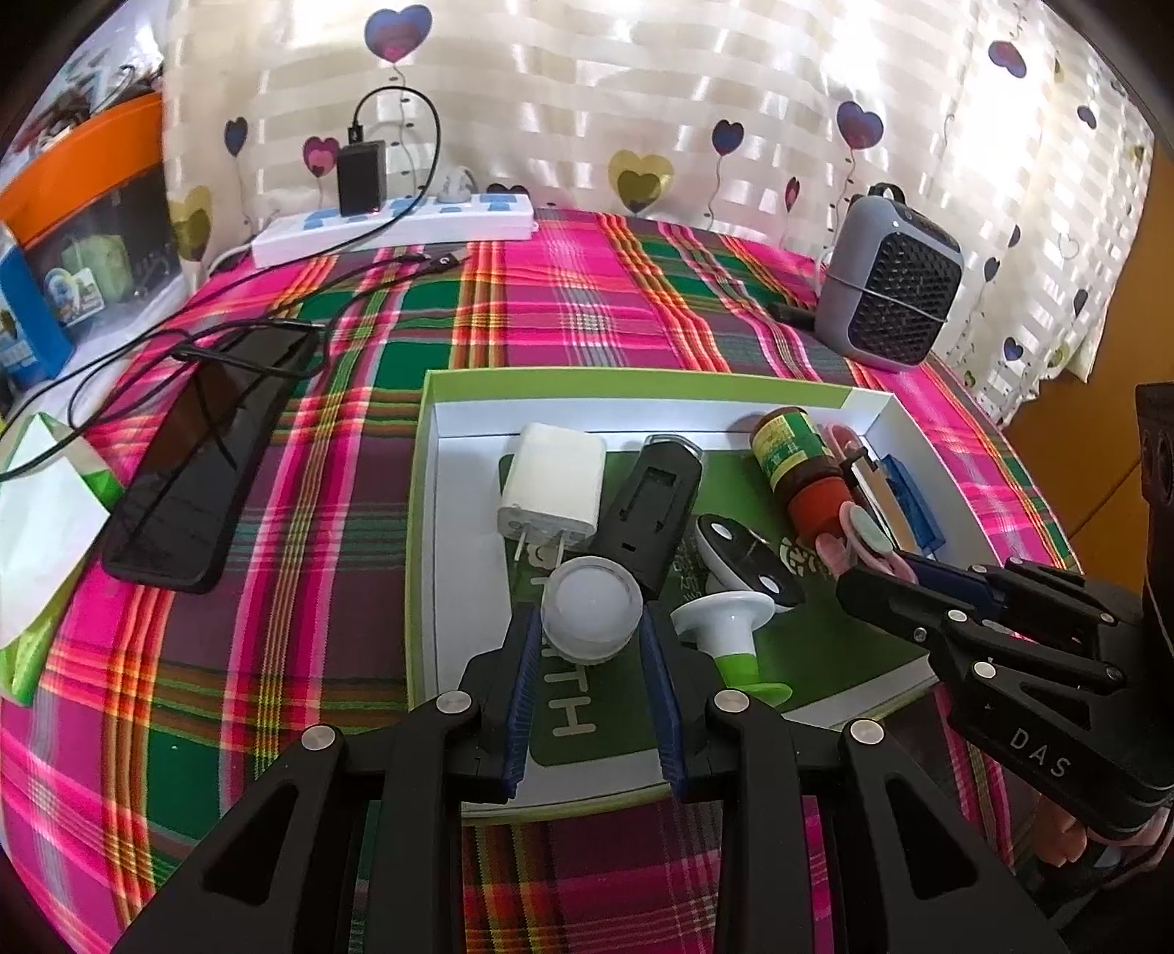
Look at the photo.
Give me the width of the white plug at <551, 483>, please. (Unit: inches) The width across the white plug at <551, 483> works out to 1.2 inches.
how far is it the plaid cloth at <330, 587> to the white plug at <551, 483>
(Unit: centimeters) The distance from the plaid cloth at <330, 587> to the white plug at <551, 483> is 8.4 centimeters.
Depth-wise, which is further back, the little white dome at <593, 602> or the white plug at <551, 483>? Comparing the little white dome at <593, 602> with the white plug at <551, 483>, the object at greater depth is the white plug.
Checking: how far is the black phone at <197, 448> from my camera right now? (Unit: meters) Looking through the camera, the black phone at <197, 448> is about 0.148 meters away.
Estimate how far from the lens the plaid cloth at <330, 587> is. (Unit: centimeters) The distance from the camera to the plaid cloth at <330, 587> is 13.4 centimeters.
